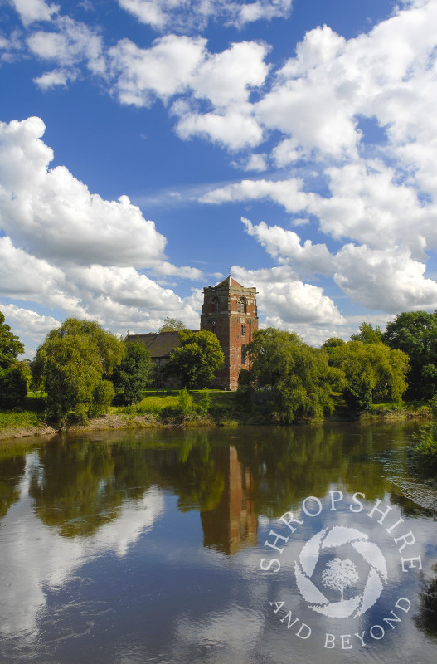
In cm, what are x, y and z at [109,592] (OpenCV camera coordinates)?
(-237, 567, 968)

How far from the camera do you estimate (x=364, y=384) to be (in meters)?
46.6

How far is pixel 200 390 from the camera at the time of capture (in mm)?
55188

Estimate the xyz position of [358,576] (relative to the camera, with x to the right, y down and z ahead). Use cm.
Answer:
(322, 561, 1018)

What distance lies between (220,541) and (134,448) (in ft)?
61.5

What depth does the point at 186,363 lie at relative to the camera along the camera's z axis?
5359cm

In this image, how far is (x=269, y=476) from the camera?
827 inches

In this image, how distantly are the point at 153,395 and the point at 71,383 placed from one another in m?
14.8

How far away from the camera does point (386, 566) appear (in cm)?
1067

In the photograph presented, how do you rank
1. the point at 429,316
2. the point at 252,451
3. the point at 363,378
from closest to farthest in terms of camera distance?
1. the point at 252,451
2. the point at 363,378
3. the point at 429,316

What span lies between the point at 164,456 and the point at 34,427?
1501cm

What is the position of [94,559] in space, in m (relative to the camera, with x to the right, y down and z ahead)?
(-3.18, 5.84, 11.42)

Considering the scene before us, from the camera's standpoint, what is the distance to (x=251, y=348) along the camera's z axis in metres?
46.0

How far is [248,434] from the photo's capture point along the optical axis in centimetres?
3706

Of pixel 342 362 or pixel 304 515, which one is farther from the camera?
pixel 342 362

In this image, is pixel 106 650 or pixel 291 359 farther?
pixel 291 359

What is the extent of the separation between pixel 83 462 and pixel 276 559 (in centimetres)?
1677

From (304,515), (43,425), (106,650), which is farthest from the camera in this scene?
(43,425)

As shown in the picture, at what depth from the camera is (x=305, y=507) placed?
15.5m

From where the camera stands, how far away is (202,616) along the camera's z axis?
871 cm

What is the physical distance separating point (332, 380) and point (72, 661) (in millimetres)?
38776

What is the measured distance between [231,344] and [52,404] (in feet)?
97.6

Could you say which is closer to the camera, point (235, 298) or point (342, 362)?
point (342, 362)
